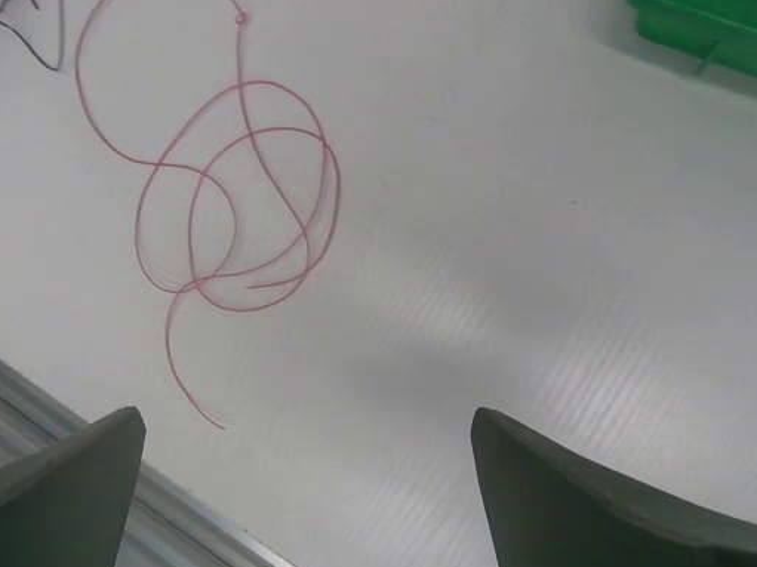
The straight-line distance between the gripper tips and the green tray at x=732, y=33 is 24.1 centimeters.
